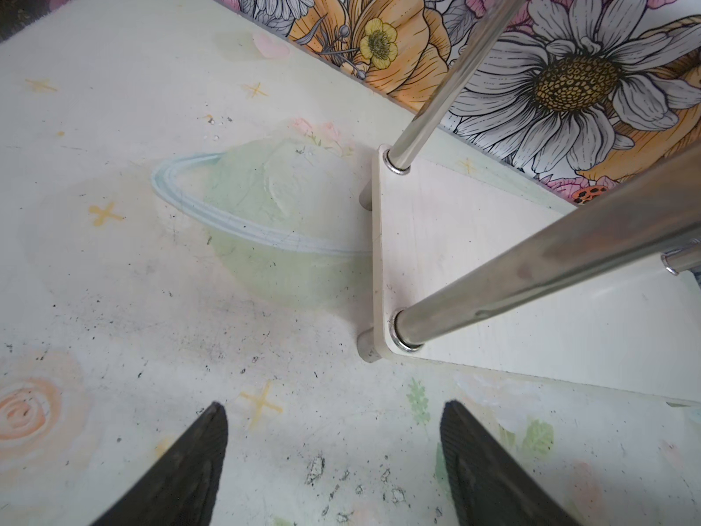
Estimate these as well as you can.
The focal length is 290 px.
**Question:** What's the 3D distance point (588, 257) to point (364, 64)?
**Answer:** 46.6 centimeters.

**Question:** What's the difference between how far point (197, 159) is and how far point (203, 439) is from the camera?
**Answer:** 20.0 centimeters.

**Question:** Estimate how far point (197, 159) lies from point (243, 96) in the physical scene.
**Answer:** 11.0 centimeters.

**Question:** Is point (430, 209) more remote from the camera than point (588, 257)? Write 1 for yes and 0 for no.
**Answer:** 1

**Question:** For this image, determine the depth of point (364, 64).
**Answer:** 46.5 centimeters.

**Question:** Could you estimate how far point (243, 96) is from the camera?
**Answer:** 33.8 centimeters.

